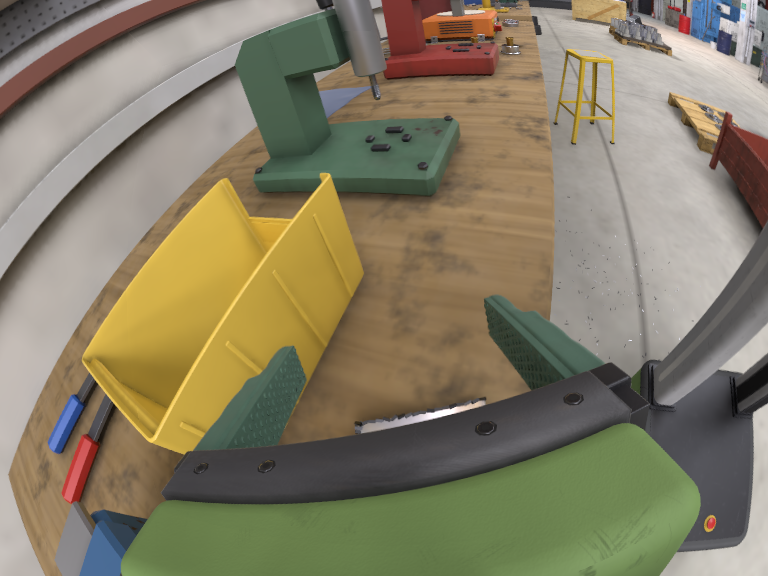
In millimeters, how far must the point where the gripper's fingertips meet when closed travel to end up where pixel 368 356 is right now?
110

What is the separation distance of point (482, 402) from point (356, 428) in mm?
97

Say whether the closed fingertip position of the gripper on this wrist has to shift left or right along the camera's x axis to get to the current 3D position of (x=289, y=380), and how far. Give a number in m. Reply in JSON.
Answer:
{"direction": "left", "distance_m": 0.054}

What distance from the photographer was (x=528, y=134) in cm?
46.9

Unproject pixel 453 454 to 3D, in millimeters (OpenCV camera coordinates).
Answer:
(14, 32, 57)

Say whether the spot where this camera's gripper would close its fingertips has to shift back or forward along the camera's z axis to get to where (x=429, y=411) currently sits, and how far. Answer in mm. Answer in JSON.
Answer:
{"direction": "forward", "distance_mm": 47}

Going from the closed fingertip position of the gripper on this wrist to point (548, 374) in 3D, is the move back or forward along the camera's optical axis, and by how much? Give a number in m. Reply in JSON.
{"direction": "back", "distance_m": 0.085}

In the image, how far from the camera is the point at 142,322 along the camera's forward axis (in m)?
0.251

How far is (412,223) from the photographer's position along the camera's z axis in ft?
1.260

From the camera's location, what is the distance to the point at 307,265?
0.250 metres

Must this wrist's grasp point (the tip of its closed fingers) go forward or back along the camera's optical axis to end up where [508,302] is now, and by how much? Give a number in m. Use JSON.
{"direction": "back", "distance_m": 0.025}

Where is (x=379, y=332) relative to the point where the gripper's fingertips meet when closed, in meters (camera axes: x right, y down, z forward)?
(-0.009, 0.010, 0.117)

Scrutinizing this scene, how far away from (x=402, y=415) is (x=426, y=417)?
0.059 feet

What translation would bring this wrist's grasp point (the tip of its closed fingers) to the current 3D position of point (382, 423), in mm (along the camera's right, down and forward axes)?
(-6, 72, 51)

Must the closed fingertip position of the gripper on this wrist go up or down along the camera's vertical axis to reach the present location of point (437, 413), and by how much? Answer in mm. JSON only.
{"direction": "down", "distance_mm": 63}

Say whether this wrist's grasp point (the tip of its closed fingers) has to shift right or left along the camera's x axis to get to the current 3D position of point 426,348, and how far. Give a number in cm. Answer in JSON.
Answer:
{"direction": "right", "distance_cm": 3.2}

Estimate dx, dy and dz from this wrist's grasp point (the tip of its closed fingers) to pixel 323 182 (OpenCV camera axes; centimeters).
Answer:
(-5.3, -11.4, 6.6)

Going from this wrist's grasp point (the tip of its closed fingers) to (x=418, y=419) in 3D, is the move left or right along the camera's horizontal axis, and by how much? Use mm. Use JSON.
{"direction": "right", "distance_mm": 21}

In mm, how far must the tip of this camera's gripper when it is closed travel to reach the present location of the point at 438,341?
108
